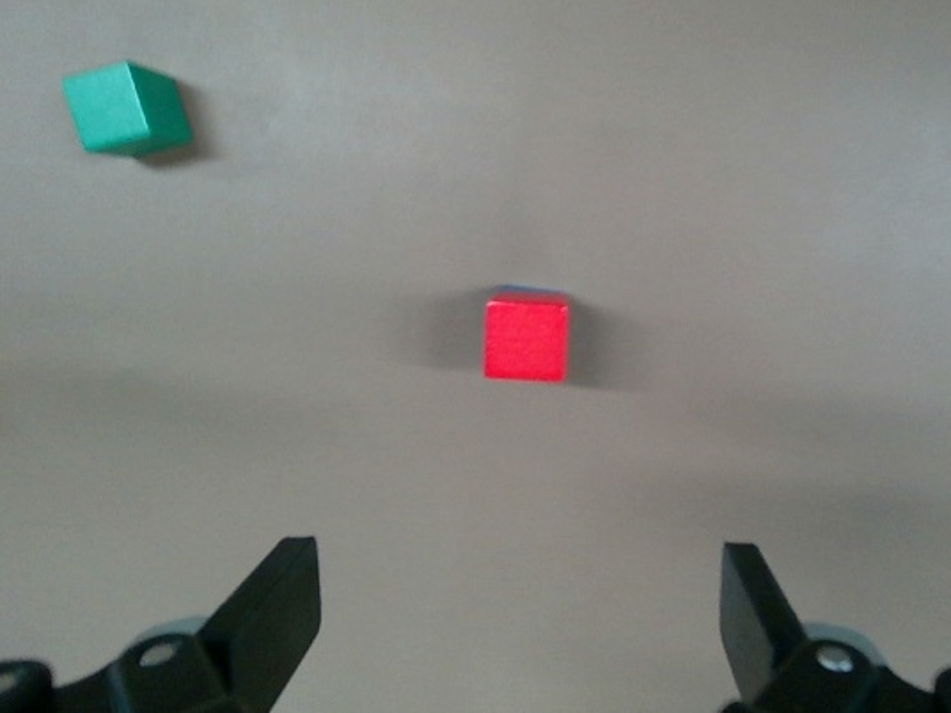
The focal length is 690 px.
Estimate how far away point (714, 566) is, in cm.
54.0
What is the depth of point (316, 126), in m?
0.497
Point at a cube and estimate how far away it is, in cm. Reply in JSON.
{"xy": [125, 103], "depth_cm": 45.0}
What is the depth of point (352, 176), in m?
0.502
